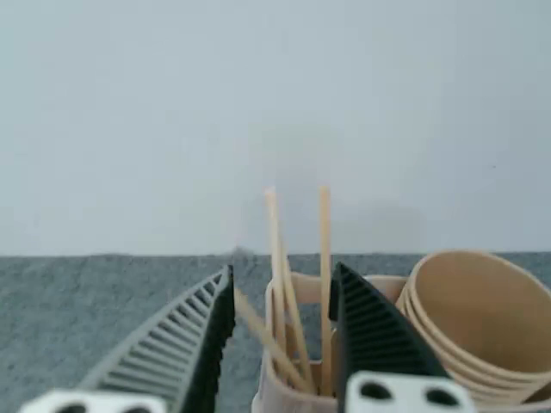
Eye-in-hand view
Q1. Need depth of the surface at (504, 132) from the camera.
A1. about 0.390 meters

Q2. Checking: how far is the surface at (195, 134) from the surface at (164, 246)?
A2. about 0.145 meters

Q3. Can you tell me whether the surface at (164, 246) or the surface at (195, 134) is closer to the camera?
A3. the surface at (195, 134)

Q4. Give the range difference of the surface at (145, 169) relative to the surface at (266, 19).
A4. about 0.071 meters

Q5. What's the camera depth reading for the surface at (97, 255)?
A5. about 0.424 meters

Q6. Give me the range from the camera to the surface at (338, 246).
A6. about 0.470 meters

